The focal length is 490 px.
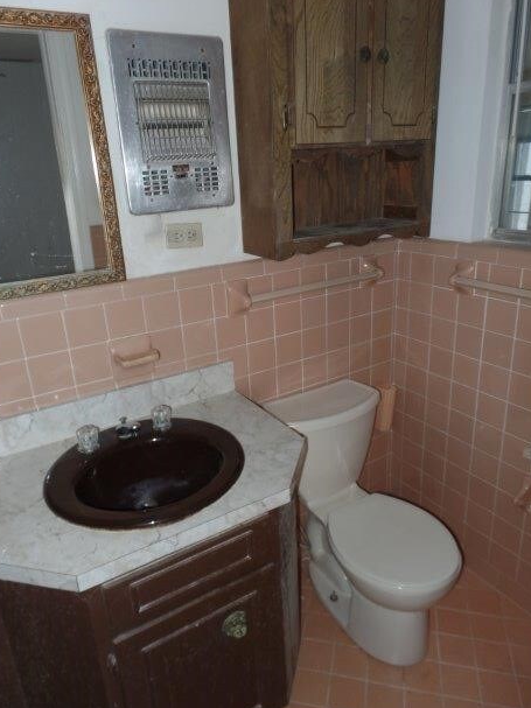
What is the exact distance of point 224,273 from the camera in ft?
5.00

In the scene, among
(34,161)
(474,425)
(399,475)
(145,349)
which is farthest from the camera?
(399,475)

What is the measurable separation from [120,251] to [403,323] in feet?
3.70

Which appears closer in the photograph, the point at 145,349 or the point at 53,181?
the point at 53,181

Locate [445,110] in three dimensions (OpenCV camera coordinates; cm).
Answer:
(58, -79, 159)

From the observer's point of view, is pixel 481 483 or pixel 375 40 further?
pixel 481 483

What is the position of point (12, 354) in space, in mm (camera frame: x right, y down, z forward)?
(-653, 0, 1272)

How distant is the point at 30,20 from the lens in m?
1.11

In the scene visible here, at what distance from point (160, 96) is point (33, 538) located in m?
1.11

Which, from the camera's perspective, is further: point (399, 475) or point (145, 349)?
point (399, 475)

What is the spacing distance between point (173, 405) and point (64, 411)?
0.32 meters

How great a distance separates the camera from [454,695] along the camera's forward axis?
154 cm

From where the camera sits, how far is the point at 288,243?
139 cm

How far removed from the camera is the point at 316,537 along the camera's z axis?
1.84 m

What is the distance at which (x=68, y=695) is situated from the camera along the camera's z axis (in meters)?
1.13

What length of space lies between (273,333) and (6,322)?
2.66 ft

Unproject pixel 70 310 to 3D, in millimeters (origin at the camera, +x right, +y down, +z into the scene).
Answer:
(-521, -116, 1318)

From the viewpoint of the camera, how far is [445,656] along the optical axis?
1.67 m

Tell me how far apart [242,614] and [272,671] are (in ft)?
0.92

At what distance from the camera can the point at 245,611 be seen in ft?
4.03

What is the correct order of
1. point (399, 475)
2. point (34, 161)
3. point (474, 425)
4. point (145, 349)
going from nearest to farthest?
1. point (34, 161)
2. point (145, 349)
3. point (474, 425)
4. point (399, 475)

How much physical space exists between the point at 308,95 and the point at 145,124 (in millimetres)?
432

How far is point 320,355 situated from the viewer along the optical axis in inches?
71.6
